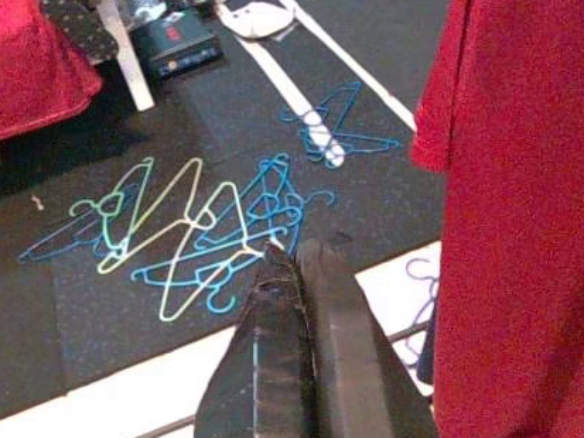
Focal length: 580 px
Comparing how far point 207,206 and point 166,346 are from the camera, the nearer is point 166,346.
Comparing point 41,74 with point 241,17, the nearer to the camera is point 41,74.
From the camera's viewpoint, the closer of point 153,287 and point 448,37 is point 448,37.
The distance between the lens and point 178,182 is 131.2 cm.
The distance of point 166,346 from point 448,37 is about 76.1 cm.
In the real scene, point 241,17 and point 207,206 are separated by 80.1 cm, point to point.
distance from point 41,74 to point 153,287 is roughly 51.6 cm
